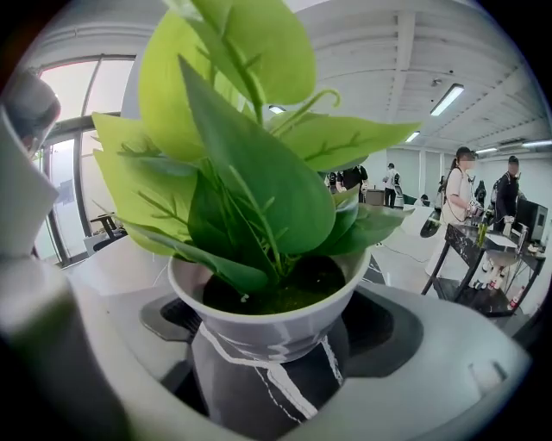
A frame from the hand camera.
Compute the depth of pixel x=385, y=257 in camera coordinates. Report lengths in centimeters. 163.2 cm
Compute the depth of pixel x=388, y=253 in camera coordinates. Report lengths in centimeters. 169.4 cm
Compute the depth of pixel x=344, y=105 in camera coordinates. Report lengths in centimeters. 219.9 cm
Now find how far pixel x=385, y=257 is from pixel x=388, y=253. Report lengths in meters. 0.137 m
